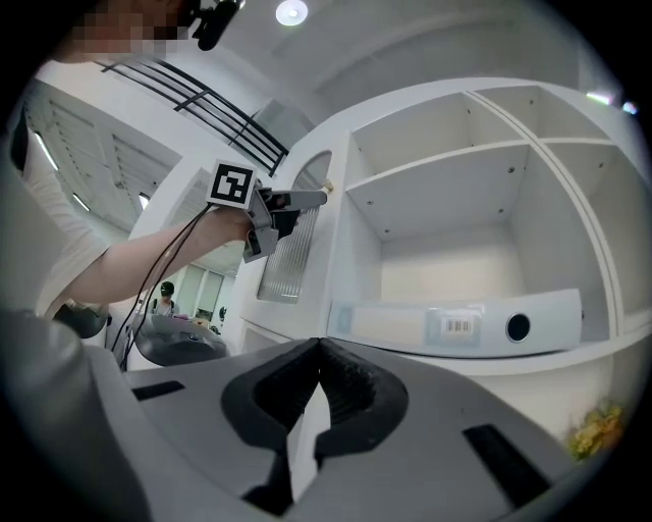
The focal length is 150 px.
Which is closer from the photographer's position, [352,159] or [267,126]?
[352,159]

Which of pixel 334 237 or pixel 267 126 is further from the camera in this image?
pixel 267 126

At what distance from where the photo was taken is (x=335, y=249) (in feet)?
0.885

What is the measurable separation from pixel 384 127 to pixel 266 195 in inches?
19.22

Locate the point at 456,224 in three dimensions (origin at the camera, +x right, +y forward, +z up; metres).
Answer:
(0.367, 0.340, 0.103)

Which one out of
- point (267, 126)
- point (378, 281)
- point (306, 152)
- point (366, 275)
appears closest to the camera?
point (366, 275)

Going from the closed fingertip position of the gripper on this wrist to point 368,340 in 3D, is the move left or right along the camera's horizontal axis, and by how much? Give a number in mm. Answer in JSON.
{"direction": "right", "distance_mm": 64}

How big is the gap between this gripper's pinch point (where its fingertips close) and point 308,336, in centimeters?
13.8

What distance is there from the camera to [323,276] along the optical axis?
255mm

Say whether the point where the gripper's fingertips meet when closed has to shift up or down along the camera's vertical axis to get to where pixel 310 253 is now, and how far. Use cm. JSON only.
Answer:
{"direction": "up", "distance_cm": 7.0}

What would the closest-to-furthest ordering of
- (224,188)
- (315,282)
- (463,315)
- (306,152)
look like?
(463,315) → (224,188) → (315,282) → (306,152)

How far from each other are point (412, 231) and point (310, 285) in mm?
346

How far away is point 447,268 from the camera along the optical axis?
34.1cm

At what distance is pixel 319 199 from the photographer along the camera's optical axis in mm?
268

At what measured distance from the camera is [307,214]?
1.234 feet

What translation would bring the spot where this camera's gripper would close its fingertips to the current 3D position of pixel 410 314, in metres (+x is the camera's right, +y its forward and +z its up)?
(0.106, 0.052, -0.007)

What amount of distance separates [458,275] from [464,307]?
0.910 feet

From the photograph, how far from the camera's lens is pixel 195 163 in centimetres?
105.2

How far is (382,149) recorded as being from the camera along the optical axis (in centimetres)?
47.1

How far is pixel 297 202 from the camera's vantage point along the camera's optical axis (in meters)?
0.249

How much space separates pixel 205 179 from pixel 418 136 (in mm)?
1802

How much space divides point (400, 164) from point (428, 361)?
25.43 inches

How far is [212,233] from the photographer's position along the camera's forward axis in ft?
0.685

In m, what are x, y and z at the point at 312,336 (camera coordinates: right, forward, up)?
(-0.018, 0.222, -0.115)

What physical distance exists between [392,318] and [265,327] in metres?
0.263

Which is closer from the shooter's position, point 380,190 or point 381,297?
point 380,190

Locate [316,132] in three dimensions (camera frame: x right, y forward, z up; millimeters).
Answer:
(-101, 1696, 1739)
